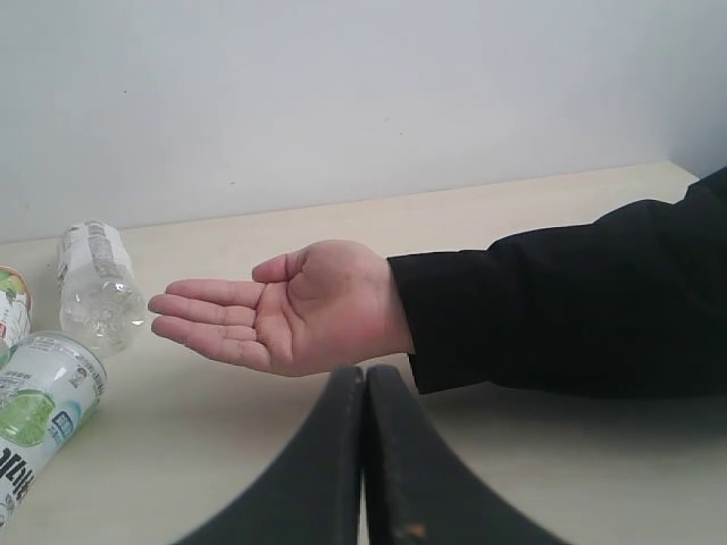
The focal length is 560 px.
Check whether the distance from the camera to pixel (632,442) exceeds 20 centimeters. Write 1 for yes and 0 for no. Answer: 1
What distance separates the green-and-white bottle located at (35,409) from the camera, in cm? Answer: 34.1 centimeters
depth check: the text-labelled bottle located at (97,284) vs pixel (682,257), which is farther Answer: The text-labelled bottle located at (97,284)
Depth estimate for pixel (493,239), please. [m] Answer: 0.568 meters
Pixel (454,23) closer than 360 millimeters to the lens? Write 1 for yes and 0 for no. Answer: 0
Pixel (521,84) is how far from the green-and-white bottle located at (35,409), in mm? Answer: 547 millimeters
